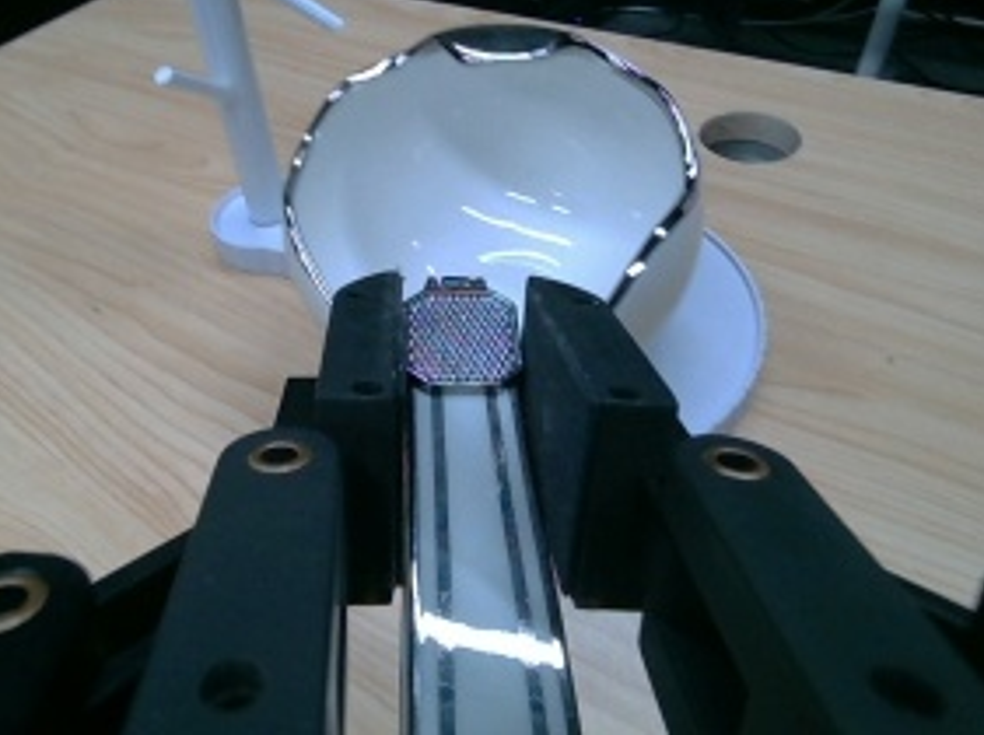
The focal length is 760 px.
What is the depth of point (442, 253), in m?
0.303
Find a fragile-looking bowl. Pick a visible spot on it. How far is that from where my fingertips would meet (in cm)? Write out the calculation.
Where the fingertips would meet: pixel (460, 373), depth ≈ 11.2 cm
Fragile-looking bowl: pixel (499, 152), depth ≈ 30.2 cm
Ahead = object depth - fingertip depth = 30.2 - 11.2 = 19.0 cm
Right of the fingertips ≈ 3.1 cm
Down from the fingertips ≈ -7.4 cm
Distance = √(ahead² + right² + down²) = √(19.0² + 3.1² + (-7.4)²) = 20.6 cm
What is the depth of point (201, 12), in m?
0.297
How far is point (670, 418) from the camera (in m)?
0.077
